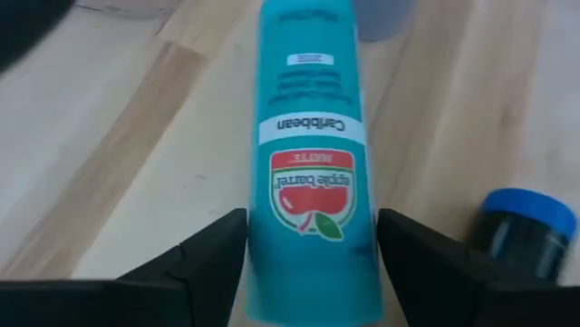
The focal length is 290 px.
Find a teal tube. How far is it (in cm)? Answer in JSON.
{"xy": [314, 287], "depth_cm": 8.8}
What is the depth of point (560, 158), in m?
0.158
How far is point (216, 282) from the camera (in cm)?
7.2
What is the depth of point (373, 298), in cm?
9.4
